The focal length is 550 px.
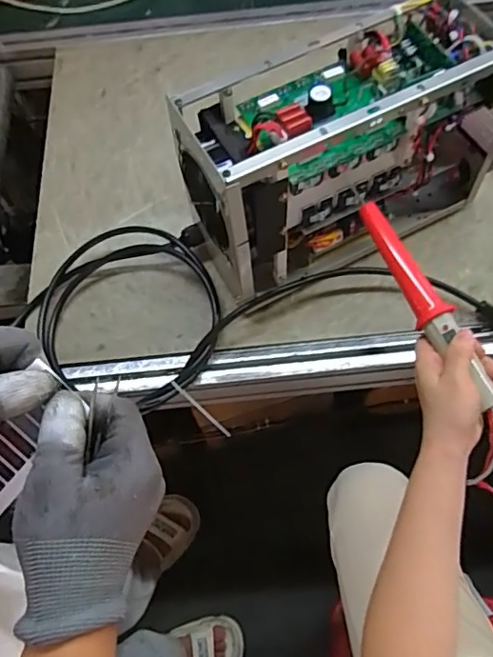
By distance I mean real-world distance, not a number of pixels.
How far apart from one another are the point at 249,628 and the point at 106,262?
871 mm

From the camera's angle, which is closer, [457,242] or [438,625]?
[438,625]

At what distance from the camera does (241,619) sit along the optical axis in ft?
3.84

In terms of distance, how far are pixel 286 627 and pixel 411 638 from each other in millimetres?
793

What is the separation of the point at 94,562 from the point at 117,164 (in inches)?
26.14

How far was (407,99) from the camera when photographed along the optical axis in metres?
0.52

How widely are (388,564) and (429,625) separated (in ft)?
0.18

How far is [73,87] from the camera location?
90.3 cm

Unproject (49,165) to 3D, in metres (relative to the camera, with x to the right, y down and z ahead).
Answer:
(-0.298, -0.246, 0.841)

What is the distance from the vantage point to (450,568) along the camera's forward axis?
465 millimetres

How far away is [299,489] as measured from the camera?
1.28m

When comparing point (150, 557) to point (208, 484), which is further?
point (208, 484)

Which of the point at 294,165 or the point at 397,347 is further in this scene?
the point at 397,347

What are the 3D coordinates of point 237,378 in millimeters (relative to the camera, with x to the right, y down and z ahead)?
(-11, 61, 669)

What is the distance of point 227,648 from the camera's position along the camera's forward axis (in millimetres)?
1135

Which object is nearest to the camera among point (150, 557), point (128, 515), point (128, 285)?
point (128, 515)

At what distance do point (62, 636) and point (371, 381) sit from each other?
1.668ft

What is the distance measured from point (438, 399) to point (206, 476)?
0.94 meters

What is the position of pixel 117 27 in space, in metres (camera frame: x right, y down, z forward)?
(-0.221, -0.517, 0.962)

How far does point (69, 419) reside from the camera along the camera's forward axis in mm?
307

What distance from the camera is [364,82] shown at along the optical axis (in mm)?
585

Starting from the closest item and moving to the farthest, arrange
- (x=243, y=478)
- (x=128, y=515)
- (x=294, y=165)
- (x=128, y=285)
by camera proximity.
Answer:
1. (x=128, y=515)
2. (x=294, y=165)
3. (x=128, y=285)
4. (x=243, y=478)

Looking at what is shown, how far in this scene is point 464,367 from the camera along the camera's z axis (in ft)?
1.62
